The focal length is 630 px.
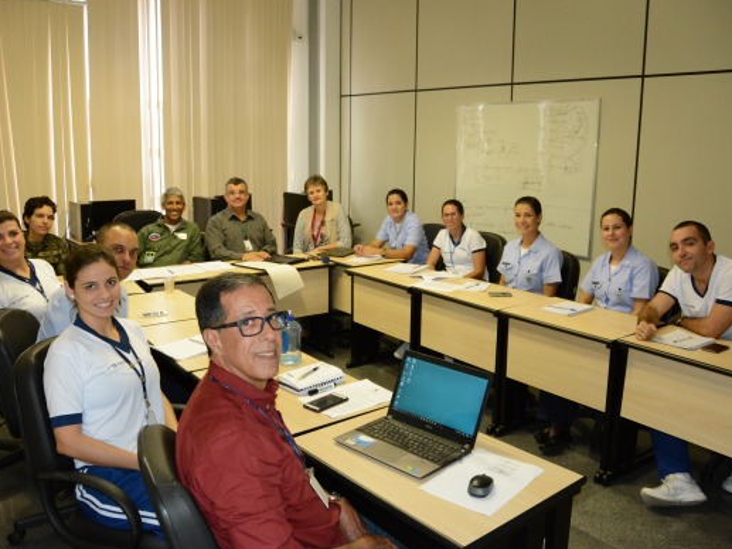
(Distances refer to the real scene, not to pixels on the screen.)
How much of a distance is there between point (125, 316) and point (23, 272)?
62cm

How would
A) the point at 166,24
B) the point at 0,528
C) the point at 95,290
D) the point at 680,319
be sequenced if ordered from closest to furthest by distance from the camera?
the point at 95,290 < the point at 0,528 < the point at 680,319 < the point at 166,24

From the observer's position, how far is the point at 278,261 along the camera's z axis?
4871 mm

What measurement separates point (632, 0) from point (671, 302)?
2.31m

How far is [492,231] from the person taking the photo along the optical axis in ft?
18.1

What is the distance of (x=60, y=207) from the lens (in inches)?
225

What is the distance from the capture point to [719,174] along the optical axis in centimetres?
401

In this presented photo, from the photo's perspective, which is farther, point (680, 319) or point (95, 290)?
point (680, 319)

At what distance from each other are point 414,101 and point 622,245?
10.2 feet

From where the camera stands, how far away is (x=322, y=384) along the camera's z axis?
7.63 ft

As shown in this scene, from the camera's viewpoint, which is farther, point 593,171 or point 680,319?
point 593,171

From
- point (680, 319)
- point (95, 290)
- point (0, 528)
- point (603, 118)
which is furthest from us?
point (603, 118)

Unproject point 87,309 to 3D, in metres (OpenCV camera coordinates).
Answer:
(-0.90, 0.11, 2.01)

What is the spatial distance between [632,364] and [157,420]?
2138 mm

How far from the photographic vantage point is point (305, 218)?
5564 millimetres

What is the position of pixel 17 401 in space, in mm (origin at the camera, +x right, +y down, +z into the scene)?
(-1044, 380, 1861)

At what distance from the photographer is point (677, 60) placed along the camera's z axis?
163 inches

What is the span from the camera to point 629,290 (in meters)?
3.60

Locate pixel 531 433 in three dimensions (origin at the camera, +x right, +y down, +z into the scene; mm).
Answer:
(969, 932, 3673)

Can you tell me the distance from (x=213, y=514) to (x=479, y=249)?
3606 mm

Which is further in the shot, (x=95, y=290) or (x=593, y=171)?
(x=593, y=171)

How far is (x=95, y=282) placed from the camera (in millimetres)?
2050

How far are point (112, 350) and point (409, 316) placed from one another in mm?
2513
